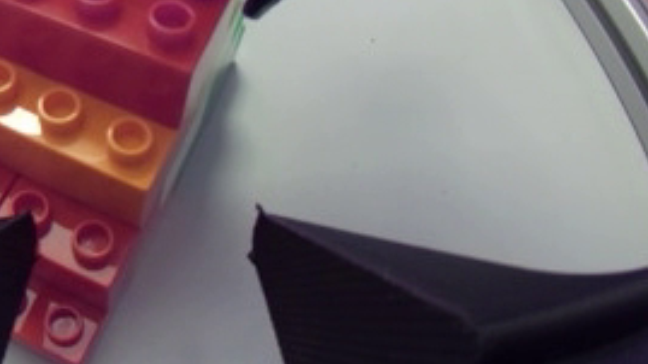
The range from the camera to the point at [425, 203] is 19.9 cm.
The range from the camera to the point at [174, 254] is 15.7 cm.
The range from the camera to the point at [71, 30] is 9.0 cm.
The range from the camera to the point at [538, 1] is 30.6 cm.
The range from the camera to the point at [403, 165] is 20.4 cm.
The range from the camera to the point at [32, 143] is 9.9 cm.
